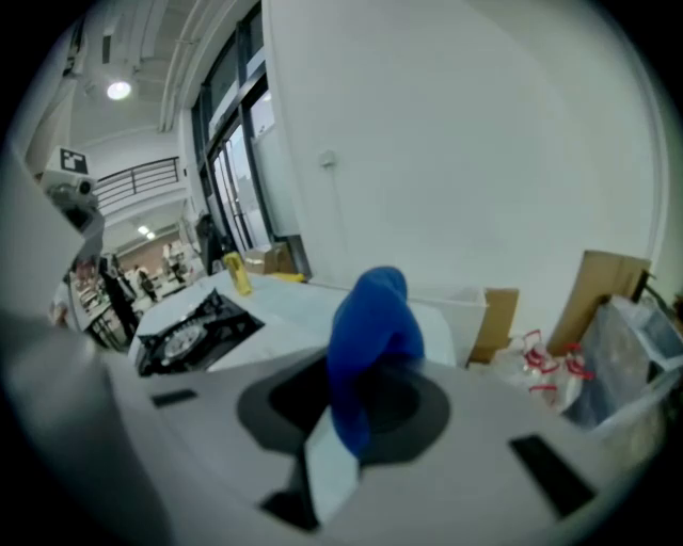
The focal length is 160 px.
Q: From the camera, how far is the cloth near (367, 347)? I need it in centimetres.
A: Close to 7.8 centimeters.
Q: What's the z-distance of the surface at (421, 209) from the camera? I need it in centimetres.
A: About 69.9 centimeters from the camera.
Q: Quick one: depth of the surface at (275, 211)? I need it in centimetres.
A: 184.6 centimeters from the camera.
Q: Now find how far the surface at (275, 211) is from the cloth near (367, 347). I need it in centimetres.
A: Estimated: 211.3 centimeters.
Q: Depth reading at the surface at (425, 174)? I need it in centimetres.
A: Roughly 62.0 centimeters.
